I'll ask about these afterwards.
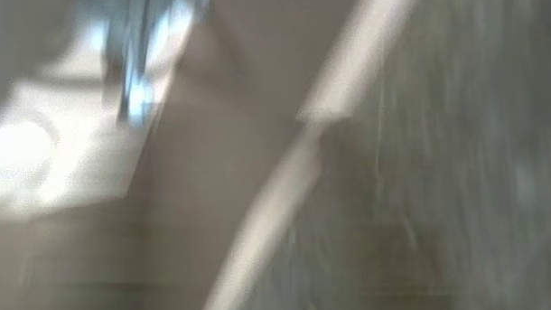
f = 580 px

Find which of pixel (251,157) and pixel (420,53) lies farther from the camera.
pixel (420,53)
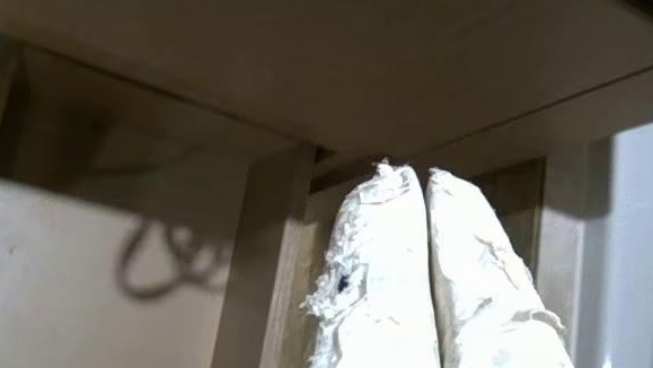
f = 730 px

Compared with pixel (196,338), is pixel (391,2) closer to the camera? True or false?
true
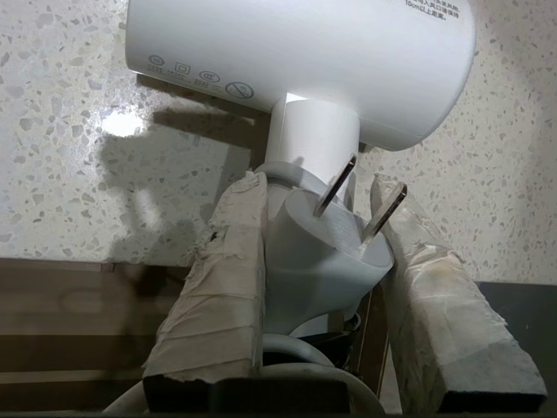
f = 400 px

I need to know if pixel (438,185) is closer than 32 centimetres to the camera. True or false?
true
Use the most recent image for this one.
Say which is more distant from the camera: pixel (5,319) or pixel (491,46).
pixel (5,319)
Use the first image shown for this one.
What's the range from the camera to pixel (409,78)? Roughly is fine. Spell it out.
thirty-five centimetres
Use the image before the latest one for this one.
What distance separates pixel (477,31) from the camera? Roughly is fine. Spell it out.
forty centimetres
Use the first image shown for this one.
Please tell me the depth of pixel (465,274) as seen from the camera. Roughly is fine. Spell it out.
thirty-two centimetres
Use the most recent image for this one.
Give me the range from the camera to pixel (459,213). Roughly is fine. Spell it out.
twenty-four centimetres
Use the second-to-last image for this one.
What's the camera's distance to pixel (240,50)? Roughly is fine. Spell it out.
forty-eight centimetres
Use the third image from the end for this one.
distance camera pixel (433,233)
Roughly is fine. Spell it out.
thirty-three centimetres
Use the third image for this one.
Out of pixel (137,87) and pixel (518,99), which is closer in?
pixel (137,87)
